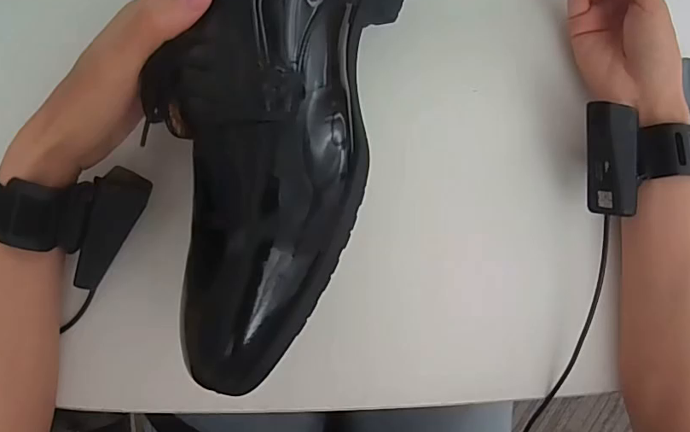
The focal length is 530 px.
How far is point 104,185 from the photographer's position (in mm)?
271

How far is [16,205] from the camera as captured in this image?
233 millimetres

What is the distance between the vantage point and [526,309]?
33.1cm

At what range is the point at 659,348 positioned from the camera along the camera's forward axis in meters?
0.29

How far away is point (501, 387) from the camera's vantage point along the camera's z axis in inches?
12.78

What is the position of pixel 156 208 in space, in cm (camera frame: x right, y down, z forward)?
(-11.4, -0.8, 30.7)

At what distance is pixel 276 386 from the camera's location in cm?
31.5

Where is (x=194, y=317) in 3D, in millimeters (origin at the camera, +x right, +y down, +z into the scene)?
(-72, 46, 240)

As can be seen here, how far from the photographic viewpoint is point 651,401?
0.29 m

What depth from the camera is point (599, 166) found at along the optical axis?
0.30 meters

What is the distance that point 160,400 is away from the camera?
303 mm

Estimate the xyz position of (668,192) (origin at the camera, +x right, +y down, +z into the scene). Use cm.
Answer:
(21.1, -2.5, 30.0)
